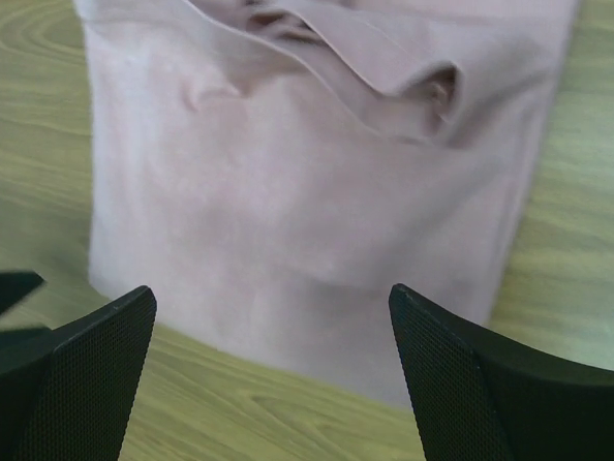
the pink cloth @ (309, 150) sideways correction	right by 1.9 cm
